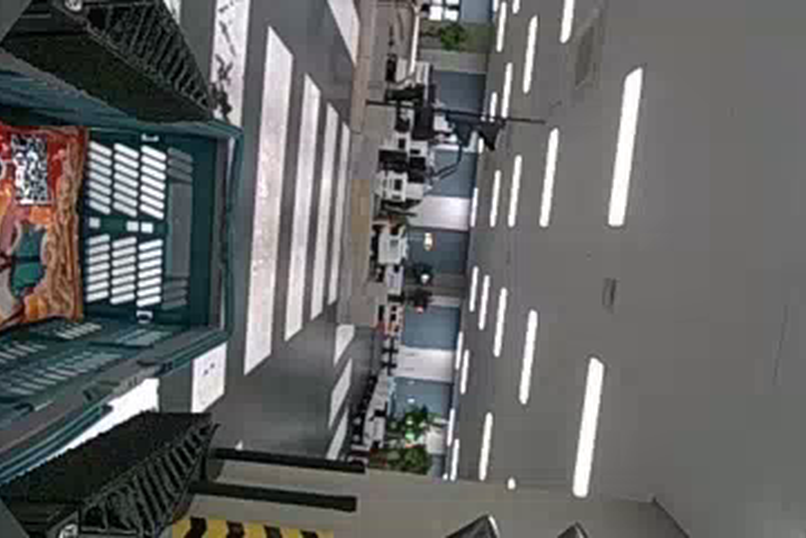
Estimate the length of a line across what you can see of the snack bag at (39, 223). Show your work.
Actual span ≈ 14.8 cm
Opposite edges: (39, 128), (39, 319)
Span in pixels = 319 - 128 = 191 px
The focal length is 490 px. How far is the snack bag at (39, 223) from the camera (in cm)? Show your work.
Distance = focal length × actual span / span in pixels = 490 × 14.8 / 191 = 38.0 cm
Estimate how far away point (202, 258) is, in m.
0.46
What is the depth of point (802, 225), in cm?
206.4
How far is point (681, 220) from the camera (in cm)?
305.2
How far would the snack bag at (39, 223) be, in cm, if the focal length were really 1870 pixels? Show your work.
Distance = focal length × actual span / span in pixels = 1870 × 14.8 / 191 = 144.9 cm
